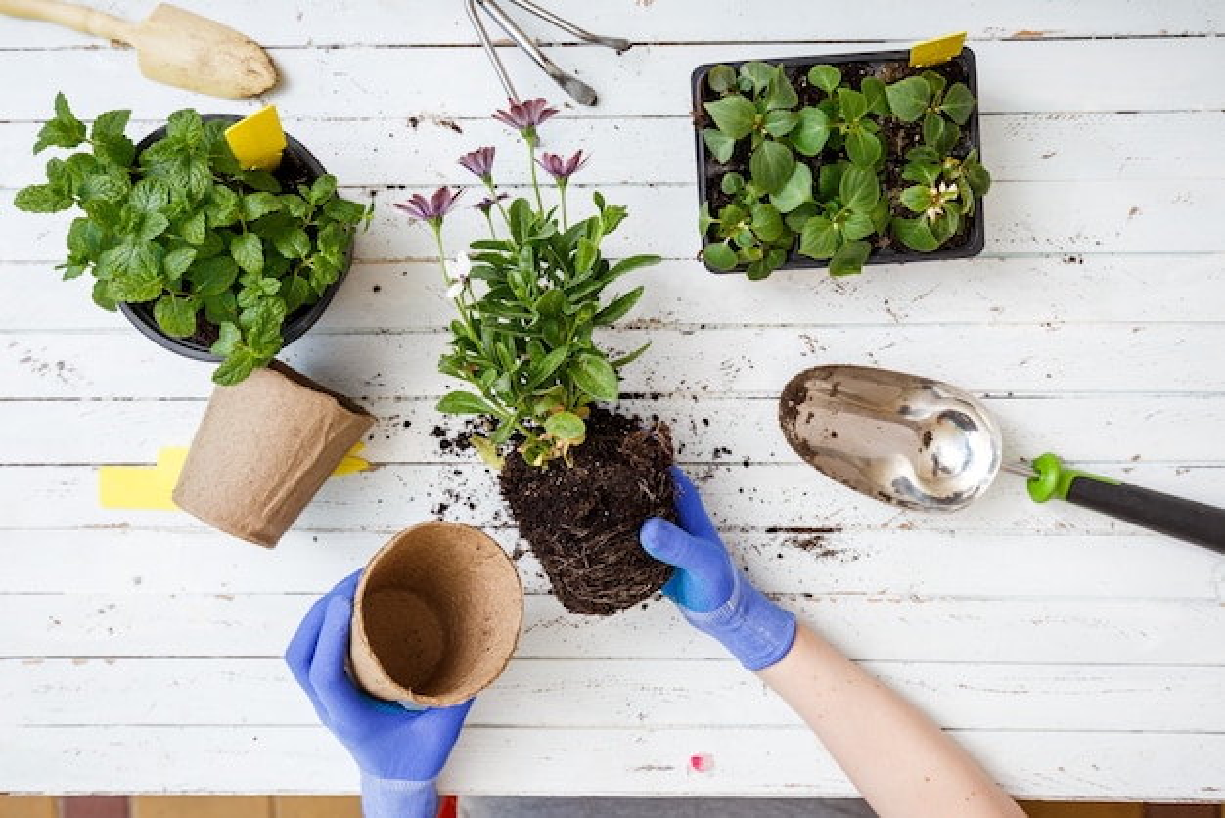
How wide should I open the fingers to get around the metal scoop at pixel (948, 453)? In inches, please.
~3 in
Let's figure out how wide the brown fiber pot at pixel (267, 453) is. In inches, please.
~4 in
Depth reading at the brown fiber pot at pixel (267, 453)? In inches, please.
~35 in
